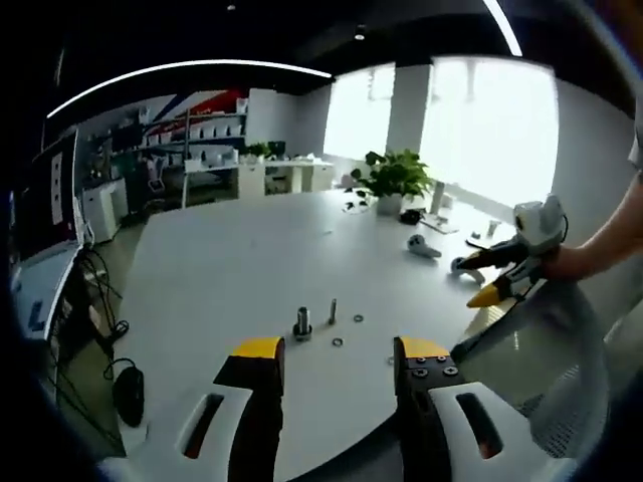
Which one is closer up, pixel 294,158 or pixel 441,143?
pixel 441,143

Say which is nearer to the lens: pixel 473,179 or pixel 309,166.
pixel 473,179

In this image, which is closer: pixel 510,183 or pixel 298,384?
pixel 298,384

